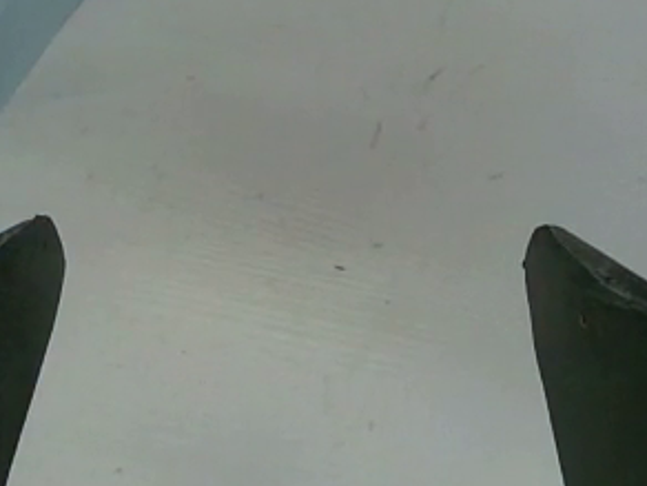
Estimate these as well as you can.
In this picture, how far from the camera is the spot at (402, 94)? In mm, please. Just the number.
438
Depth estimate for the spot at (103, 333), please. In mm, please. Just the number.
408
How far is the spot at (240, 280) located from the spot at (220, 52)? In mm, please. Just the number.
115
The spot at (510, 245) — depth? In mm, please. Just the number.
431
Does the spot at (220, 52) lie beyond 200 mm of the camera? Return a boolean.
true
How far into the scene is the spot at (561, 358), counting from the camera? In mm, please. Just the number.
132
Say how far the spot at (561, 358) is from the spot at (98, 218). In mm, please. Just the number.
319
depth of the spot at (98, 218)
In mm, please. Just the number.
416
